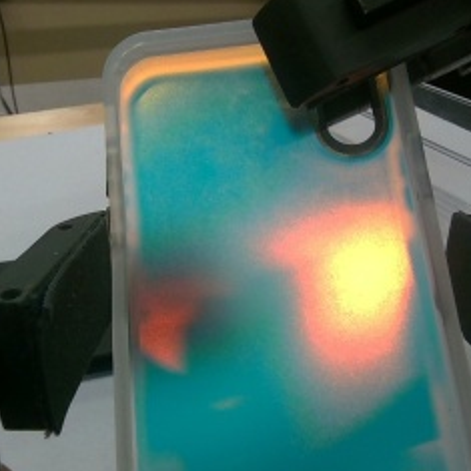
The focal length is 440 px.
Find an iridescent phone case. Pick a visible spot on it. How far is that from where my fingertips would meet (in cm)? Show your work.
Where the fingertips would meet: pixel (272, 257), depth ≈ 11.2 cm
Iridescent phone case: pixel (289, 367), depth ≈ 8.1 cm
Ahead = object depth - fingertip depth = 8.1 - 11.2 = -3.1 cm
Right of the fingertips ≈ 0.0 cm
Down from the fingertips ≈ 1.9 cm
Distance = √(ahead² + right² + down²) = √((-3.1)² + 0.0² + 1.9²) = 3.6 cm
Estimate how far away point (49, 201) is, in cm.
29.6
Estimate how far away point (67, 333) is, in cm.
7.2
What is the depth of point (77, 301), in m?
0.076
